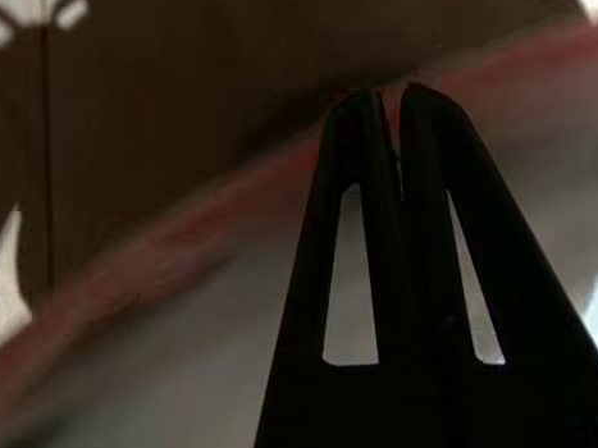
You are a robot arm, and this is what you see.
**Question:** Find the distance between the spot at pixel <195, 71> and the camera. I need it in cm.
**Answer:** about 41 cm

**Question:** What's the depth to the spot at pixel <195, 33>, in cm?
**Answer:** about 40 cm

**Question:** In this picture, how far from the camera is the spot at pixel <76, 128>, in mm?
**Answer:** about 413 mm

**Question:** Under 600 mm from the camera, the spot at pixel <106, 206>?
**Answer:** yes

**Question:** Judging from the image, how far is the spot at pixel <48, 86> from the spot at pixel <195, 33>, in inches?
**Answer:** about 3 in

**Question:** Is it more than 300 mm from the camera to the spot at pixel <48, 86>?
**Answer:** yes

